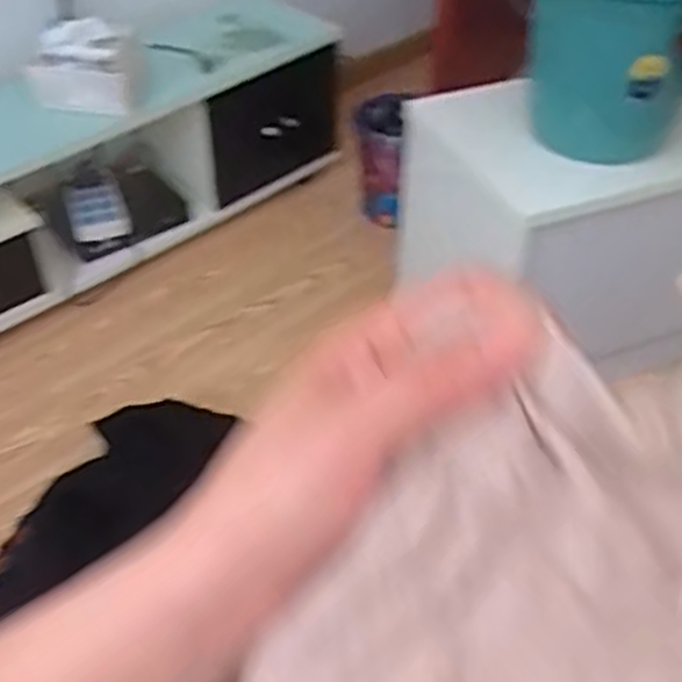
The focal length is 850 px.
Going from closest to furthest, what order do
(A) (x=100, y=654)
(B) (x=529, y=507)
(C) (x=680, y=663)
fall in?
1. (C) (x=680, y=663)
2. (B) (x=529, y=507)
3. (A) (x=100, y=654)

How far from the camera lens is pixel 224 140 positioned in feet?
6.294

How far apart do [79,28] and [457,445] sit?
161.6 cm

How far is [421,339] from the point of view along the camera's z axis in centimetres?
24.2

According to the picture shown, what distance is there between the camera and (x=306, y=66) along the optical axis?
1964 mm

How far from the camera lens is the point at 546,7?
135.2cm

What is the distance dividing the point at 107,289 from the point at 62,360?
0.214 metres

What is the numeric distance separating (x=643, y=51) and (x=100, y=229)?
1.106 meters

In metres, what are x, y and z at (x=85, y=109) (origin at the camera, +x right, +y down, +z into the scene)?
(-0.473, -0.427, 1.558)

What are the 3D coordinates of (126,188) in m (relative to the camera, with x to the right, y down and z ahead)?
(-0.485, -0.343, 1.898)

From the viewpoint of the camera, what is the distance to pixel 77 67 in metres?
1.604

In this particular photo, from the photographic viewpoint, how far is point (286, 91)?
1976mm

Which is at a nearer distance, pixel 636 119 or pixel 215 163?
pixel 636 119

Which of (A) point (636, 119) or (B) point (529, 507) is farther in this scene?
(A) point (636, 119)

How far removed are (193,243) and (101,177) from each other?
0.803 ft

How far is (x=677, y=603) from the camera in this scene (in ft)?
0.652

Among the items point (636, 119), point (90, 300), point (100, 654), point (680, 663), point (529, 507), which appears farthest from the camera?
point (90, 300)

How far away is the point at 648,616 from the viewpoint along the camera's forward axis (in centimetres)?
20.2

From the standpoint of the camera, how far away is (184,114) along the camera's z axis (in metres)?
1.773

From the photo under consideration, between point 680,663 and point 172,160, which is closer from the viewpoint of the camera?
point 680,663

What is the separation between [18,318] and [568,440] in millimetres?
1553

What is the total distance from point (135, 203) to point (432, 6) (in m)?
1.205

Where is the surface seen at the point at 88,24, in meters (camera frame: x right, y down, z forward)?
(-0.483, -0.604, 1.615)
